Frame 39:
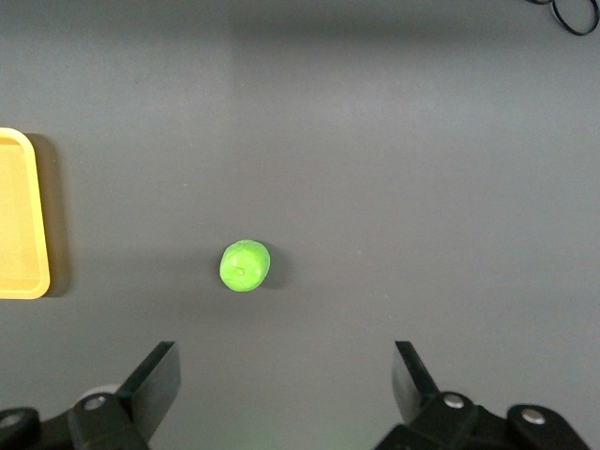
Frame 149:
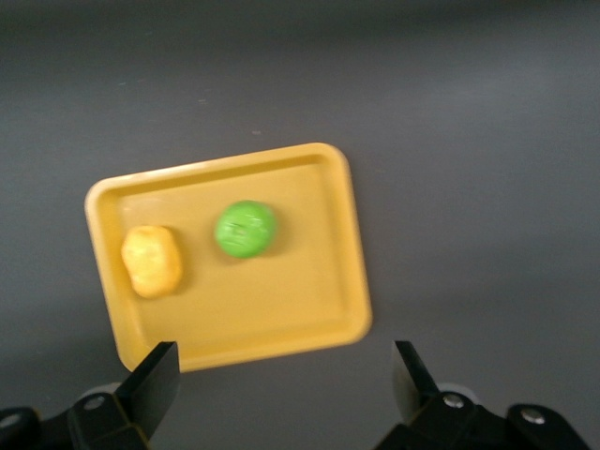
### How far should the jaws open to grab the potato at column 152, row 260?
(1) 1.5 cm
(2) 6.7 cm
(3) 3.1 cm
(2) 6.7 cm

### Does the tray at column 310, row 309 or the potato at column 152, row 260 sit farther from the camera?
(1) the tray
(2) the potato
(1) the tray

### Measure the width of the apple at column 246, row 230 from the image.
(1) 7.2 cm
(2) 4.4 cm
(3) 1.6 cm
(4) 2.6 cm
(1) 7.2 cm

